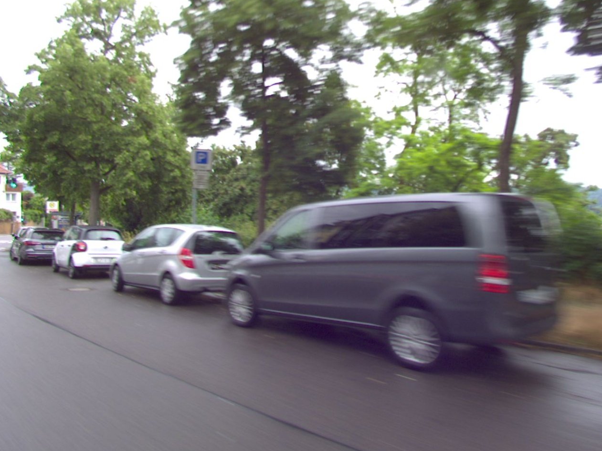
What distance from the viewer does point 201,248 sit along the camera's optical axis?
925cm

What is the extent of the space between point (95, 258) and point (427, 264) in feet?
38.2

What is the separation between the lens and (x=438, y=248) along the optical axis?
15.9ft

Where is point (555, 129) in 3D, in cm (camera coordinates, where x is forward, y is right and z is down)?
(1982, 1094, -400)

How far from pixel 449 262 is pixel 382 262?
0.86 m

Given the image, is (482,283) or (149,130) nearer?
(482,283)

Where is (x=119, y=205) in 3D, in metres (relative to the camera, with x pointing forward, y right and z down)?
(35.04, -13.04, -1.38)

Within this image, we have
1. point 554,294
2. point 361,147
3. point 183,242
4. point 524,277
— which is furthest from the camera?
point 361,147

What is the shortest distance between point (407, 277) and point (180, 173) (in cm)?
1911

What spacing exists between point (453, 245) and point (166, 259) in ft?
20.4

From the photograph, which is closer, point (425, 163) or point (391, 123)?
point (425, 163)

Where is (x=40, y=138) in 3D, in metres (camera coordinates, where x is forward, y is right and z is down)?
(24.04, -12.75, -4.17)

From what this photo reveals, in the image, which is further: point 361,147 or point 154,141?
point 154,141

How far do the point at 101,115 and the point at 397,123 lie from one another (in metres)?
14.3

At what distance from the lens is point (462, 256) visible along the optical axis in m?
4.63

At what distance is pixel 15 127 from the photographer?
2152cm

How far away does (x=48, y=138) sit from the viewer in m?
21.4

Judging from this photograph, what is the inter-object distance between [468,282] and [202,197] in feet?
77.7

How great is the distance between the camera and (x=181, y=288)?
9156 millimetres

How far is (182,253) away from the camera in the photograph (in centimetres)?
938

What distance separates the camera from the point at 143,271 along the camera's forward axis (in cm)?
1031

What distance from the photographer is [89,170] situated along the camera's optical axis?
21.9 metres

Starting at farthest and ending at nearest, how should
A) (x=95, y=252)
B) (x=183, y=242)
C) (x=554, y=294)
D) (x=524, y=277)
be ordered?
1. (x=95, y=252)
2. (x=183, y=242)
3. (x=554, y=294)
4. (x=524, y=277)
